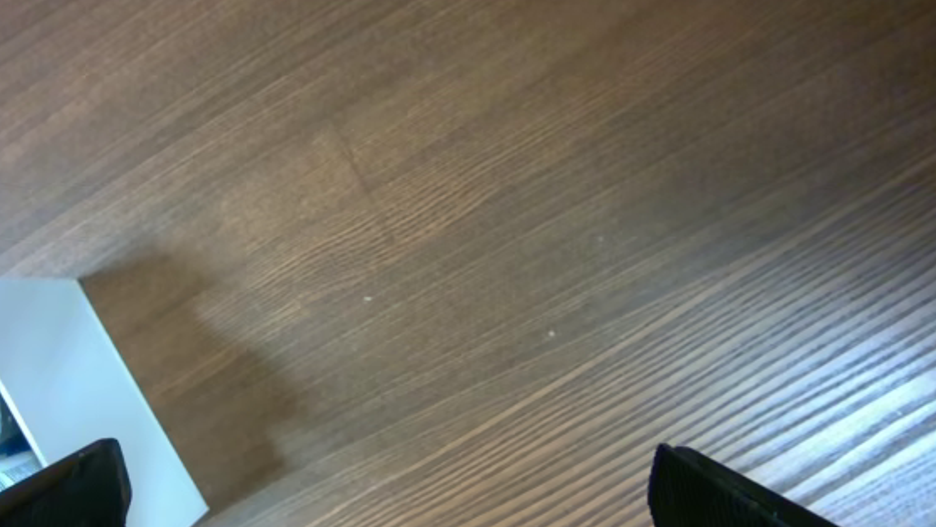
In the photo, the container @ [32, 395] is found to the left of the gripper.
The container @ [32, 395] sits 286 mm from the camera.
